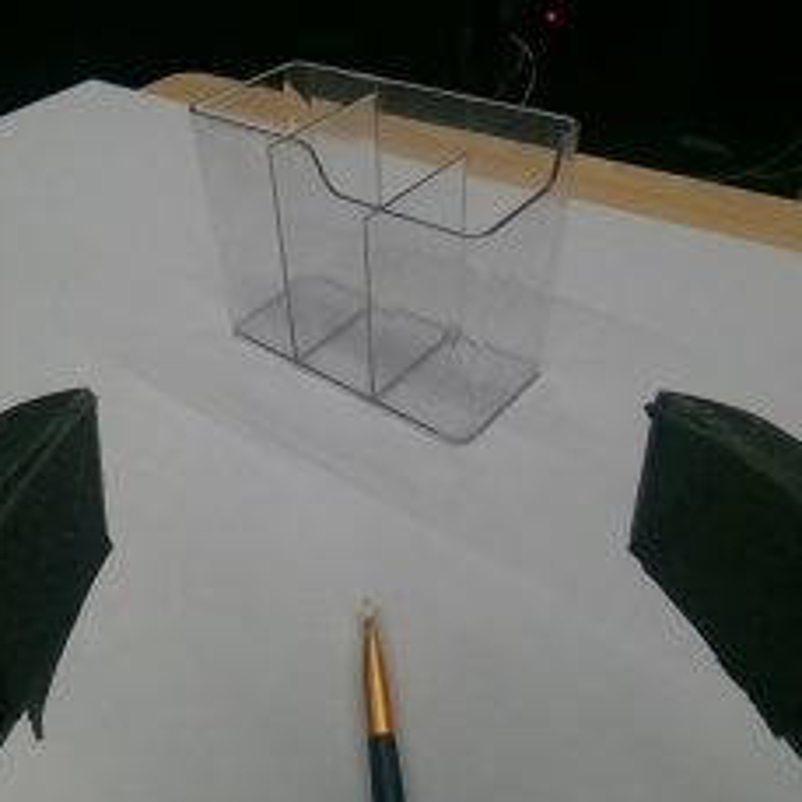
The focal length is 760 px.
Q: What does the organizer measure across? [inches] Number only.
A: 5.2
Q: Depth estimate for the organizer, please. [inches] Number only.
A: 9.7
